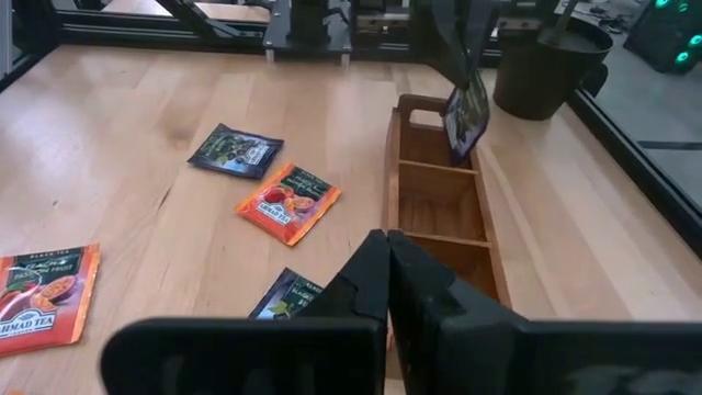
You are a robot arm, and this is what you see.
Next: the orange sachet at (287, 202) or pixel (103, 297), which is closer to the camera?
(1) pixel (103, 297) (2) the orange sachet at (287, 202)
(1) pixel (103, 297)

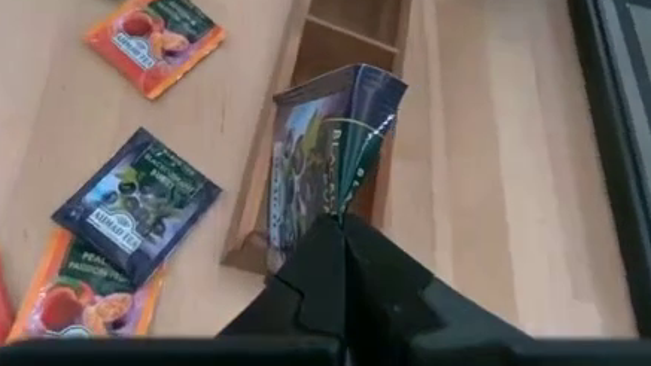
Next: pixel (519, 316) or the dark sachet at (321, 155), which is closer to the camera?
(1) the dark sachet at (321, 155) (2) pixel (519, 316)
(1) the dark sachet at (321, 155)

